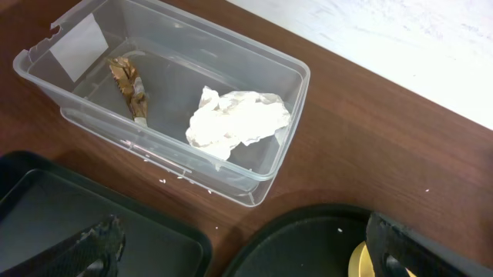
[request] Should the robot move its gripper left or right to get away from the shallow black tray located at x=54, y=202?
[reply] Right
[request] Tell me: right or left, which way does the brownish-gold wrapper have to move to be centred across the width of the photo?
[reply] Right
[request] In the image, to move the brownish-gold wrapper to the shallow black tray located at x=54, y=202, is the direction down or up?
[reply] Down
